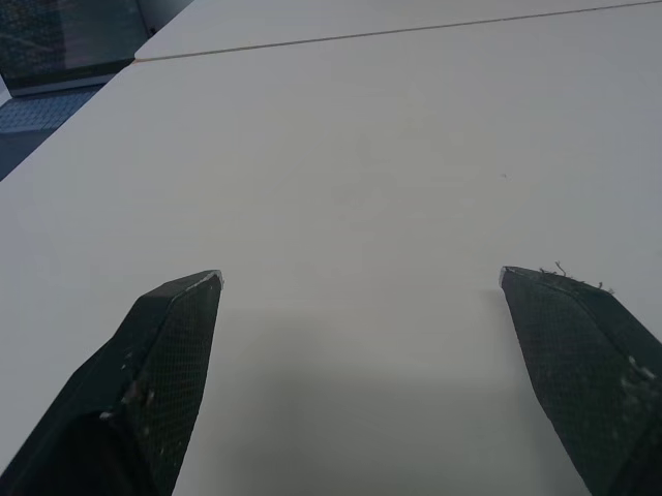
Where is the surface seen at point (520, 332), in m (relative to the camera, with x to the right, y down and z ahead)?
(0.043, 0.019, 0.090)

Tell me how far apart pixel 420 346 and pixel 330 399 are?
27mm

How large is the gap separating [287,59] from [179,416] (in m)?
0.26

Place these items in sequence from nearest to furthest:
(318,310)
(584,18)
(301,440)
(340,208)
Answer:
(301,440) → (318,310) → (340,208) → (584,18)

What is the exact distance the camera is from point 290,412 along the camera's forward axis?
0.09 metres

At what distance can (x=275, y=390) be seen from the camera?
9.8 centimetres

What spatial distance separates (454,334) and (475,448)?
0.097ft

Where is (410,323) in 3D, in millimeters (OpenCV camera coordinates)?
(22, 21, 111)

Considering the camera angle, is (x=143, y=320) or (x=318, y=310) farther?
(x=318, y=310)

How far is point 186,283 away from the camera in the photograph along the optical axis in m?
0.09

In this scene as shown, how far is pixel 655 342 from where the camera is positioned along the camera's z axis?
6.2cm

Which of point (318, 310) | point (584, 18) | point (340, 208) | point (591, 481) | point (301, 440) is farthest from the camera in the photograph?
point (584, 18)

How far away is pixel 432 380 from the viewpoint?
99mm

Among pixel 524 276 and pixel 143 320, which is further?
pixel 524 276

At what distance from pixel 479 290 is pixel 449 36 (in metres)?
0.21

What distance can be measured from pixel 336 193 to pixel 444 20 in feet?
0.62

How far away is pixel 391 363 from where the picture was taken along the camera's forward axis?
104mm

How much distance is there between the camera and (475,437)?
87mm

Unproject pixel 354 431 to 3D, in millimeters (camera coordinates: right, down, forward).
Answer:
(5, 42, 92)

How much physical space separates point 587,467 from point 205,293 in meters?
0.08

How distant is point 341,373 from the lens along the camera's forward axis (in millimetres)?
103

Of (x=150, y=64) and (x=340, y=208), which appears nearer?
(x=340, y=208)

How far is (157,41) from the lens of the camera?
0.35 m
